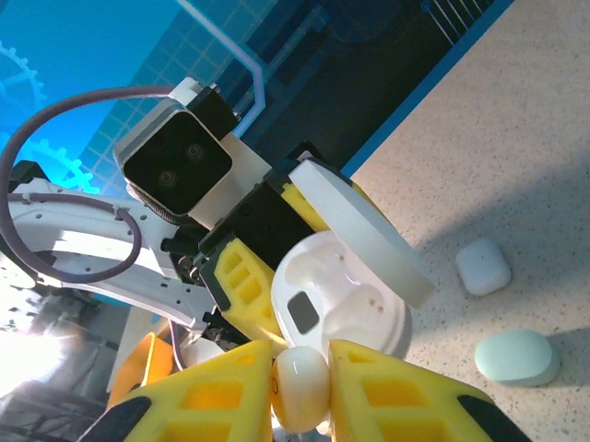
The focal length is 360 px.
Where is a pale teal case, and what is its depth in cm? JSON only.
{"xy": [515, 357], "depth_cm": 28.4}
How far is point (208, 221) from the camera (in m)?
0.208
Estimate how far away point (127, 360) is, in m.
0.880
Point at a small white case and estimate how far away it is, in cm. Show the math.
Pixel: (482, 267)
Opposite edges: (472, 242), (493, 291)
Apparent span = sqrt((493 - 472)**2 + (291 - 242)**2) = 53 px
True span ~ 5.6 cm
Depth = focal length * true span / apparent span = 360 * 5.6 / 53 = 38.0 cm
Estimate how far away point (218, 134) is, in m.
0.183
